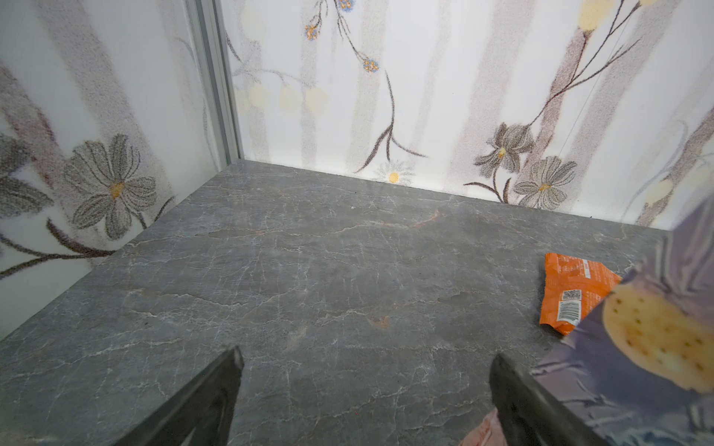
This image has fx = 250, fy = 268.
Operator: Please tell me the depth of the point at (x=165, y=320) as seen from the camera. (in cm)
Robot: about 20.9 cm
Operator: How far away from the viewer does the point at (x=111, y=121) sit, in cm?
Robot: about 27.8 cm
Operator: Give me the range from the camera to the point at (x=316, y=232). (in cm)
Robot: about 32.1 cm
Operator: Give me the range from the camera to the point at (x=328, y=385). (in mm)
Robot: about 186 mm
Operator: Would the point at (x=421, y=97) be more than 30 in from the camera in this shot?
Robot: no
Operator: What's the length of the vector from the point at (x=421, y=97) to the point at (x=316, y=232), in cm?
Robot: about 27.8 cm
